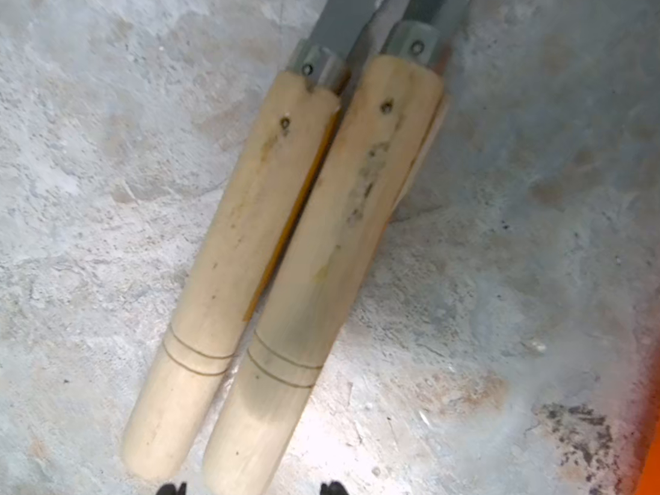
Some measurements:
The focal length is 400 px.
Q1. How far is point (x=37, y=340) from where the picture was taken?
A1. 5.6 inches

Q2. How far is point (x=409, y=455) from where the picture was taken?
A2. 5.6 inches

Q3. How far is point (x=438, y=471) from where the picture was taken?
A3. 5.6 inches

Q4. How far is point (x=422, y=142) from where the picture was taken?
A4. 4.4 inches

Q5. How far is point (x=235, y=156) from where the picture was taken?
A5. 5.1 inches

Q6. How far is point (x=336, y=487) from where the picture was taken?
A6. 3.5 inches

